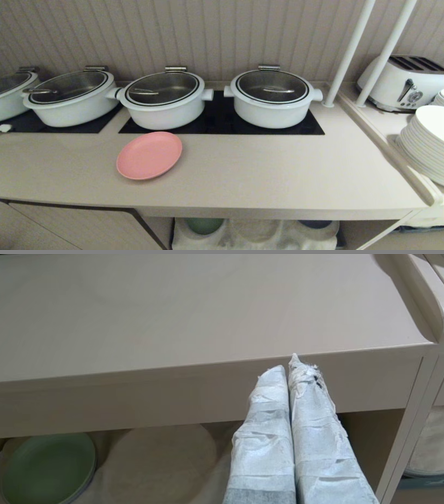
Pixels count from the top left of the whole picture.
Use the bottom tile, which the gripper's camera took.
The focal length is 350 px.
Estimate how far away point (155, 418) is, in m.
0.348
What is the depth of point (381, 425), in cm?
44.3
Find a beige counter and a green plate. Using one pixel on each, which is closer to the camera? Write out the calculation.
Beige counter: at (154, 315), depth: about 34.0 cm
Green plate: at (47, 471), depth: about 72.6 cm
Comparison: 34.0 < 72.6
Answer: beige counter
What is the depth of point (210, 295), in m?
0.354
